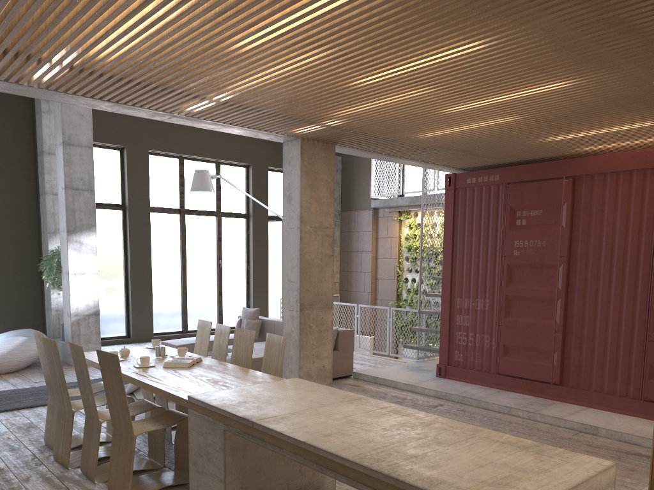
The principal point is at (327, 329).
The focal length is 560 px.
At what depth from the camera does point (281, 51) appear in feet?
12.0

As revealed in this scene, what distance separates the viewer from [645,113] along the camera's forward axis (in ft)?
16.6

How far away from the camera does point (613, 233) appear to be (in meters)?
6.67

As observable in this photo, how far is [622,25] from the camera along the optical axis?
3203 millimetres

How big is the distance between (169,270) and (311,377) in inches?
298

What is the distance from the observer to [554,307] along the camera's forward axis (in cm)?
728

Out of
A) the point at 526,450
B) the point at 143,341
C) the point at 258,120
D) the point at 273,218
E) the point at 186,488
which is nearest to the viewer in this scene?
the point at 526,450

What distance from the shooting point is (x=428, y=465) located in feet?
8.98

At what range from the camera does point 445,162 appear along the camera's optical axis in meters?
7.70

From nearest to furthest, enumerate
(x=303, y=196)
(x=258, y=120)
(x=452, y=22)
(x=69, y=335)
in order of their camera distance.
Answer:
(x=452, y=22)
(x=258, y=120)
(x=303, y=196)
(x=69, y=335)

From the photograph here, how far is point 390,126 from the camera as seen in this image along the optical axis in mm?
5669

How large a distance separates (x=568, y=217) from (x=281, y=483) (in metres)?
5.13

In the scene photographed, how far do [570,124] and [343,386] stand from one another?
4679 millimetres

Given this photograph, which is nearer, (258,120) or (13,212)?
(258,120)

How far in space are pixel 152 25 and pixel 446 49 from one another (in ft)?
5.96

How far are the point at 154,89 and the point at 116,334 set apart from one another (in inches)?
348

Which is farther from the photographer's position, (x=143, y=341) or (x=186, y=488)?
(x=143, y=341)

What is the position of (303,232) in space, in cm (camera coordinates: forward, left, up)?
(643, 27, 111)

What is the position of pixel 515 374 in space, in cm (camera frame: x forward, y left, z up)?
(773, -260, -62)

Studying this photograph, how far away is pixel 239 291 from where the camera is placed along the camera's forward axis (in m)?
14.5

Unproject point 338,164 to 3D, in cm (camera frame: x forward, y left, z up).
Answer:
(1429, -29, 422)

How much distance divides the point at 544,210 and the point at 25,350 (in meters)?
8.25

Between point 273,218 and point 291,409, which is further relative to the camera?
point 273,218
